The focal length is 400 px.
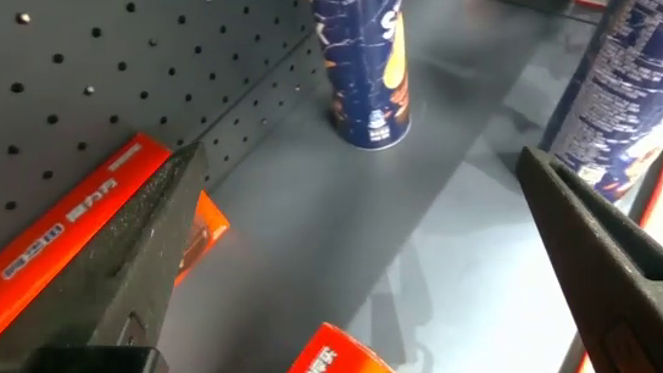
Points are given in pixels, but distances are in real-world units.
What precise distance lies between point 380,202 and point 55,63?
233 mm

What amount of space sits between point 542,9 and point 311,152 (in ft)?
0.985

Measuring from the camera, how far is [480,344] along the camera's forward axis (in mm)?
254

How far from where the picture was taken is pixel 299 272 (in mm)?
301

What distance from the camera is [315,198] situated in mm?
331

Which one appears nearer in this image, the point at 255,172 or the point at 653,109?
the point at 653,109

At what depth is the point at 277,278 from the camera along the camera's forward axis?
30.2 cm

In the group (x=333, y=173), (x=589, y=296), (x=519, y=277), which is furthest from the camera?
(x=333, y=173)

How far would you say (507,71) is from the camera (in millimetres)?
375

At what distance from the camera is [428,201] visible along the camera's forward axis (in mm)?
313

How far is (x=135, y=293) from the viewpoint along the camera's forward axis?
7.8 centimetres

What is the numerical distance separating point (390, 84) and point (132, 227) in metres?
0.233

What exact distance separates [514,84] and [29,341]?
0.393m

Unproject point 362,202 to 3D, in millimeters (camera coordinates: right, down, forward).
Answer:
(26, 13, 321)

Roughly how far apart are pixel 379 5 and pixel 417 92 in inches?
6.05

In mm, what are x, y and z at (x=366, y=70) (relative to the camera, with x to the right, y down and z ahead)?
(24, -79, 266)

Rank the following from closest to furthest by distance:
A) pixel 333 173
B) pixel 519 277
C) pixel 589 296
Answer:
1. pixel 589 296
2. pixel 519 277
3. pixel 333 173

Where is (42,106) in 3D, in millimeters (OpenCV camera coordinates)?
(-160, -44, 213)

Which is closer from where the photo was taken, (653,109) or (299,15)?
(653,109)

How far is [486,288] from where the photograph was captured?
0.893ft

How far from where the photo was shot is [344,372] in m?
0.164

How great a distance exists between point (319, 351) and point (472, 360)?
129 millimetres

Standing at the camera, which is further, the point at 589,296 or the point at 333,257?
the point at 333,257
